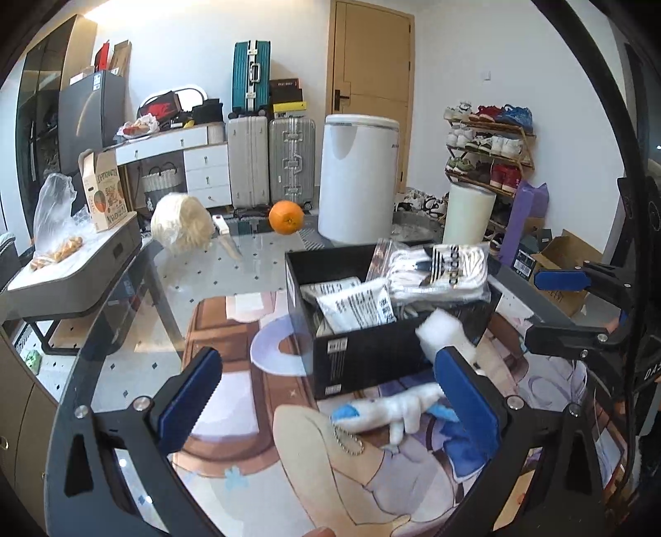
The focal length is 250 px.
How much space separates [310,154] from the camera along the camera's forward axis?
1.756 metres

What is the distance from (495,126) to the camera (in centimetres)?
115.1

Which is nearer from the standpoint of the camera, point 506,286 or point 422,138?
point 506,286

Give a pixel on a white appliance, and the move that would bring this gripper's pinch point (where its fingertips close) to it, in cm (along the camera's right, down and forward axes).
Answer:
[357, 177], offset (4.6, -19.4, 26.2)

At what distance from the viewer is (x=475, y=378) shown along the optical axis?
0.078 meters

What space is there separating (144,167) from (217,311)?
221.9 centimetres

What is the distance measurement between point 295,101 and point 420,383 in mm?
2035

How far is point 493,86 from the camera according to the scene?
3.911 ft

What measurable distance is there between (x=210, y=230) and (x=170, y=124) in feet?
5.580

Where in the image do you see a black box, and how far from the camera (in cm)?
[363,363], 17.5 cm

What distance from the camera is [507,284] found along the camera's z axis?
0.349 m

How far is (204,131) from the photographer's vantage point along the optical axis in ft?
4.729

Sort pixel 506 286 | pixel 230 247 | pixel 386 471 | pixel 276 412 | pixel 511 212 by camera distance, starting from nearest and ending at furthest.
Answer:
1. pixel 386 471
2. pixel 276 412
3. pixel 506 286
4. pixel 230 247
5. pixel 511 212

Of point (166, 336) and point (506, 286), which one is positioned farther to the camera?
point (506, 286)

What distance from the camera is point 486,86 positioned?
124.6 cm

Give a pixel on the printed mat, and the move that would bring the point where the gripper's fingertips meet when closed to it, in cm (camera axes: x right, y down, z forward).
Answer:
[231,397], offset (-8.0, 6.6, 5.0)

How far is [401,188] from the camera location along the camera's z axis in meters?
2.624

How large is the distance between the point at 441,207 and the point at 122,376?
2.165 meters

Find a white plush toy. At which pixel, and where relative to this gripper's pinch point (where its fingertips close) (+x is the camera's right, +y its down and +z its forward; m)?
(397,409), offset (0.046, 0.055, 0.018)

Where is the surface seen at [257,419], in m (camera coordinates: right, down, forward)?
(-0.055, 0.111, 0.166)

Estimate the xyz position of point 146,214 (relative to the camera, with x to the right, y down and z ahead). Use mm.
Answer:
(-1615, -533, 1767)

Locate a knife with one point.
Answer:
[227,239]
